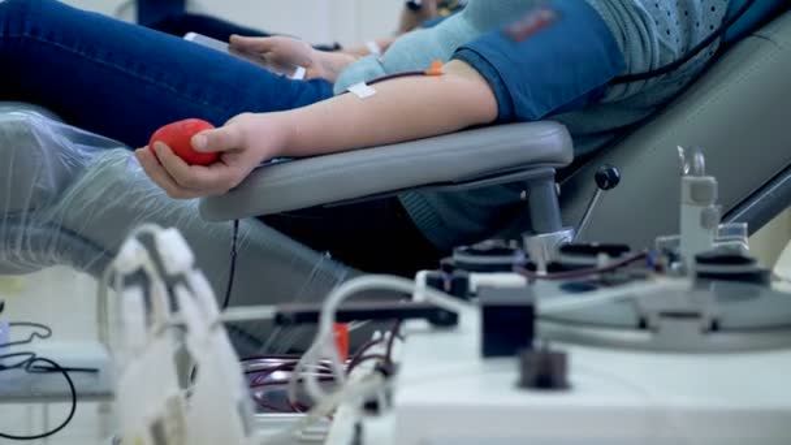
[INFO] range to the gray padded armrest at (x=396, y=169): 1.6 meters
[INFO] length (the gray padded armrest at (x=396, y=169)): 0.4 meters
